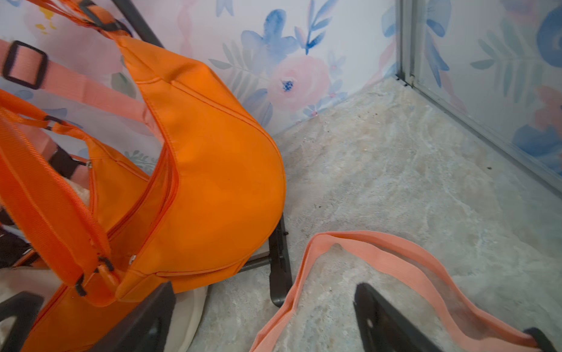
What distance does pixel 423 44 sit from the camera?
0.433 m

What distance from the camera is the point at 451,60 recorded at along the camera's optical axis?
0.385 metres

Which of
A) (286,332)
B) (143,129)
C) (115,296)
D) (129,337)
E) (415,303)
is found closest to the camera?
(129,337)

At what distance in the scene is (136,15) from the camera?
0.172 m

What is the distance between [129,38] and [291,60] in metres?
0.350

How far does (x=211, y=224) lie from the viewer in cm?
27.7

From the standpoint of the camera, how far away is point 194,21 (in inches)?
14.77

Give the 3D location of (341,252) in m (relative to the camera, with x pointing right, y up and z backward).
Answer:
(0.091, -0.109, -0.317)

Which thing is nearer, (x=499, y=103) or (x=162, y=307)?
(x=162, y=307)

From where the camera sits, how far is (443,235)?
11.07 inches

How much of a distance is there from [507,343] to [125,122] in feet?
2.241

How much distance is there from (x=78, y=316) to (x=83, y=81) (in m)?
0.292

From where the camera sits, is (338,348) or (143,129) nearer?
(338,348)

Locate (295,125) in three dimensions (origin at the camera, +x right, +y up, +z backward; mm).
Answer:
(35, 124, -545)

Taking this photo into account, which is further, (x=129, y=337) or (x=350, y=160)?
(x=350, y=160)

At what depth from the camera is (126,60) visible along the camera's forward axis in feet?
0.552

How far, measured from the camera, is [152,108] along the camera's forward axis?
203 mm

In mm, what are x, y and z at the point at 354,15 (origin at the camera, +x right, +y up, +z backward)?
(146, 298, -420)

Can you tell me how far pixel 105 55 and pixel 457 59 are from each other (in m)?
0.647

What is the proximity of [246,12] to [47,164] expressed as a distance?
0.377 m

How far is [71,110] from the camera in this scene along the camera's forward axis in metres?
0.423

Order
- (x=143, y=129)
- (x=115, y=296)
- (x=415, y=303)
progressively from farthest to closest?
(x=143, y=129) → (x=415, y=303) → (x=115, y=296)

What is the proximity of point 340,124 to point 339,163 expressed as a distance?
0.110m
